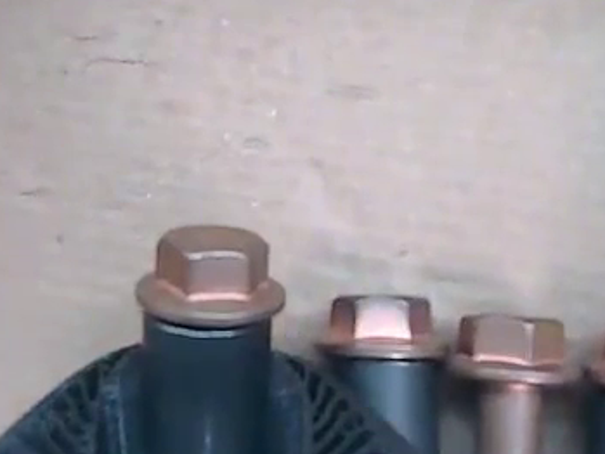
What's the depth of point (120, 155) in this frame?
6.5in.

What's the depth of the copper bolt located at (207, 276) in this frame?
4.3in.

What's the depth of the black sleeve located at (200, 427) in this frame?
4.4in.

